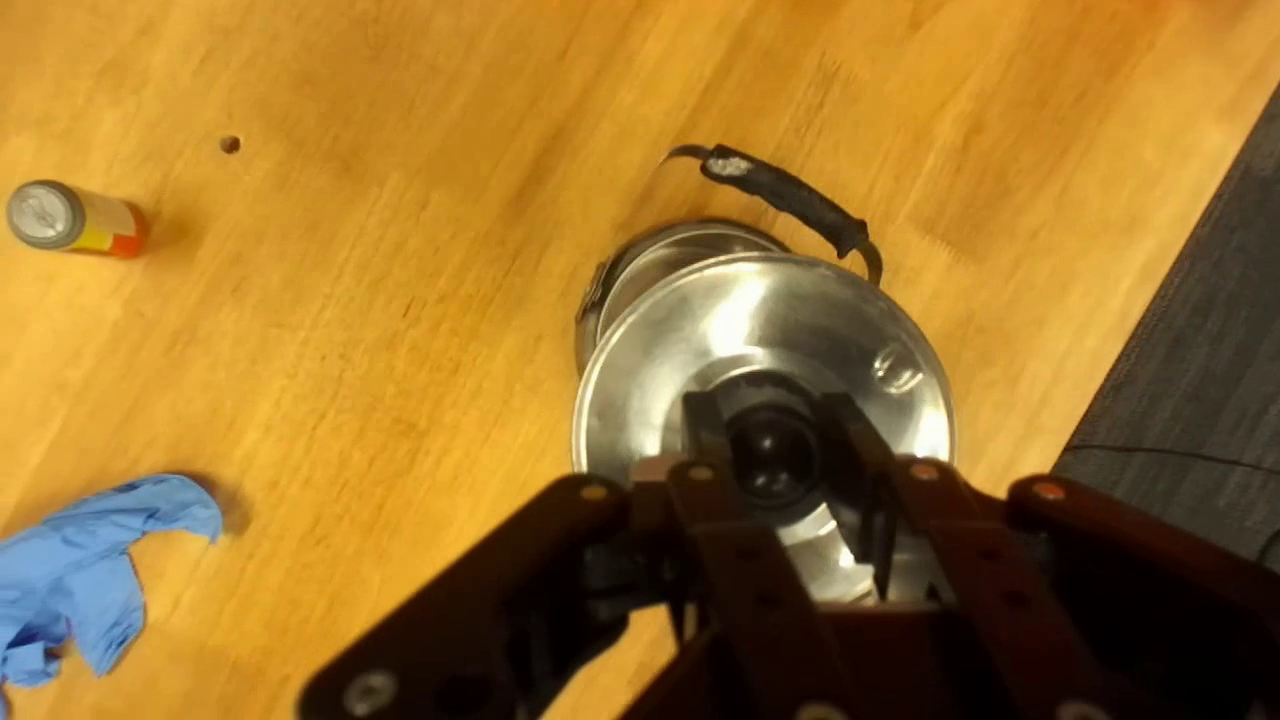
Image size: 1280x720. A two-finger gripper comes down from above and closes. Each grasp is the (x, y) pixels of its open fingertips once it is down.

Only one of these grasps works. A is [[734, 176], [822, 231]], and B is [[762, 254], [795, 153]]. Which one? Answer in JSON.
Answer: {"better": "B", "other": "too_narrow"}

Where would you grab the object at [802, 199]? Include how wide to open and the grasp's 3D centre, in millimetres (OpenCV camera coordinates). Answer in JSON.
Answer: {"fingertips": [[751, 235], [793, 167]], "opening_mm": 36, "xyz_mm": [60, -74, 336]}

